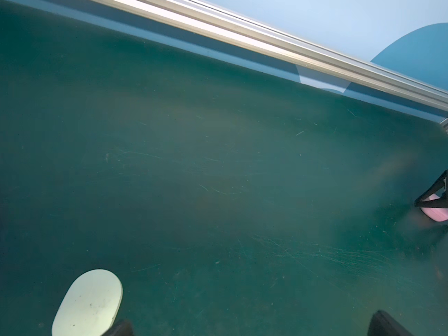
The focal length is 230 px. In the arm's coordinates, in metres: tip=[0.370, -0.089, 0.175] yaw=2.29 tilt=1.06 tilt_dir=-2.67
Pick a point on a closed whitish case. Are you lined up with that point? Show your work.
Closed whitish case: at (87, 310)
Spot straight below the gripper: (182, 333)
Error right in the image ≈ -0.081 m
Error up in the image ≈ 0.014 m
Image right, in the arm's axes = (cos(yaw), sin(yaw)) = (cos(2.29), sin(2.29)) = (-0.659, 0.752)
Image up, in the arm's axes = (-sin(yaw), cos(yaw)) = (-0.752, -0.659)
Move = error right × image right + error up × image up = -0.081 × (-0.659, 0.752) + 0.014 × (-0.752, -0.659) = (0.043, -0.070) m
Goal = tip + move = (0.370, -0.089) + (0.043, -0.070) = (0.413, -0.159) m
Length of the move = √(0.043² + (-0.070)²) = 0.082 m
Lined up (within 0.02 m)? 0.082 ≥ 0.02, so no
